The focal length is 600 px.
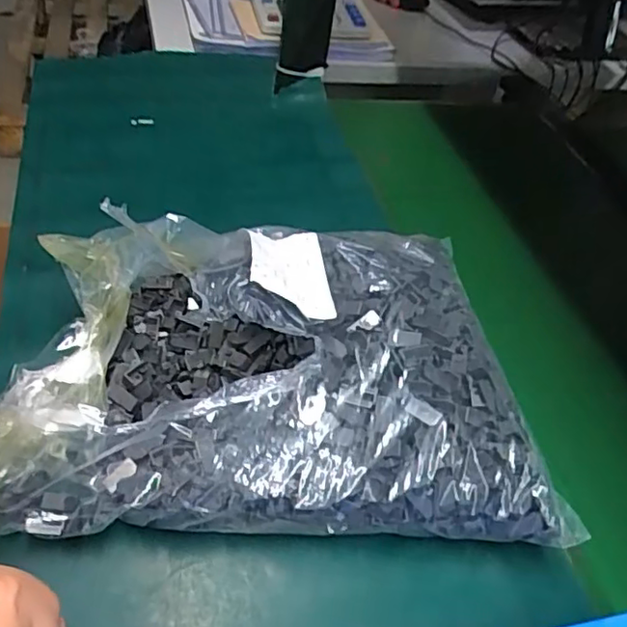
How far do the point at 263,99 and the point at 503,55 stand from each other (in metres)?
0.464

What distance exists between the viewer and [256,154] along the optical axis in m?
0.659

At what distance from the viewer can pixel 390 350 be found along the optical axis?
365mm

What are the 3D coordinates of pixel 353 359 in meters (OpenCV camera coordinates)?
(0.024, 0.028, 0.363)

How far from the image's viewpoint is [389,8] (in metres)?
1.032

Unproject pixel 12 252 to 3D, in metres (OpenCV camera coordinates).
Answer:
(-0.262, -0.053, 0.512)

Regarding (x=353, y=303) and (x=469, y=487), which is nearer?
(x=469, y=487)

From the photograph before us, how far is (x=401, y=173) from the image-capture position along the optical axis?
0.666 metres

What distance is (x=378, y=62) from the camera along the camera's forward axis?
87.5 centimetres

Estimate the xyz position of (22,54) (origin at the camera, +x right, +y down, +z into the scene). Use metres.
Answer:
(-0.930, -0.826, 1.904)

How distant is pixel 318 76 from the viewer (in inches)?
29.73

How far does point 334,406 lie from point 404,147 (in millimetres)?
445

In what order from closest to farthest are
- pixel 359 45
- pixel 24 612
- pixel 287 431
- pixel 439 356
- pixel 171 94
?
pixel 24 612, pixel 287 431, pixel 439 356, pixel 171 94, pixel 359 45

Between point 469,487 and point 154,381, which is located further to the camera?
point 154,381

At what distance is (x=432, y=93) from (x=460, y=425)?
2.193ft

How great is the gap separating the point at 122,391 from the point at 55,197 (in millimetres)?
293

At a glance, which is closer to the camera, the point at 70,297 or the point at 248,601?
the point at 248,601

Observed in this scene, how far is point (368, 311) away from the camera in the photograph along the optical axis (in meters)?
0.380

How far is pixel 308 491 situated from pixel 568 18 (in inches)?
38.74

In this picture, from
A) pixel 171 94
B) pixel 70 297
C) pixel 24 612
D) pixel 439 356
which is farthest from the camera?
pixel 171 94

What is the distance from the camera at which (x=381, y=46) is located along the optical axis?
2.843 feet

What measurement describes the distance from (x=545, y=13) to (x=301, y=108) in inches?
22.19

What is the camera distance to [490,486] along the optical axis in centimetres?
35.3
